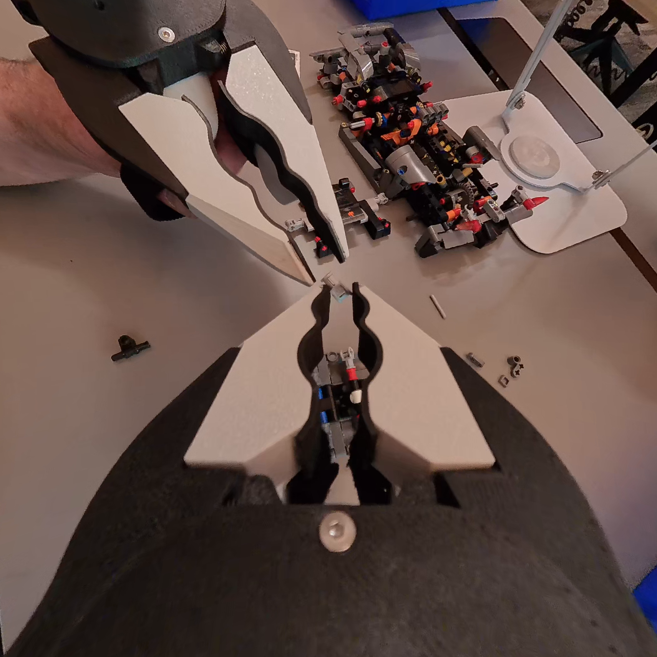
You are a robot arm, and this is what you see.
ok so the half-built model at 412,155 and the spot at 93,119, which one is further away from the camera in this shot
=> half-built model at 412,155
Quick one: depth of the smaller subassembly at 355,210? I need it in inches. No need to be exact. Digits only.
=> 11
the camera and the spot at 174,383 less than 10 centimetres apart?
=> nope
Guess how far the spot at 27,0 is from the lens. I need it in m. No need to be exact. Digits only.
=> 0.11
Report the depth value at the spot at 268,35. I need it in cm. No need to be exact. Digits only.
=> 14
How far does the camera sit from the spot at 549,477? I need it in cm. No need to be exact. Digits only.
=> 6
